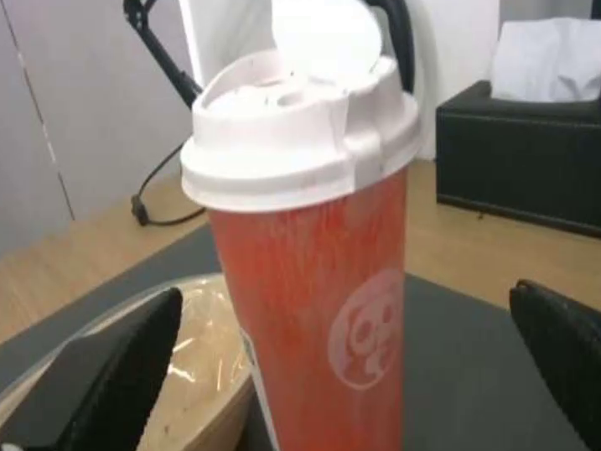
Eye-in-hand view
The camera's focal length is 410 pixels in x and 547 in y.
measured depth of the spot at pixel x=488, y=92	21 inches.
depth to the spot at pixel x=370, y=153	5 inches.
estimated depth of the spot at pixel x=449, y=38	24 inches.
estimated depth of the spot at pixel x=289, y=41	5 inches.
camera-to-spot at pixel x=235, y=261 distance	5 inches.
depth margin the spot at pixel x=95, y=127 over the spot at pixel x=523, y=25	25 inches.
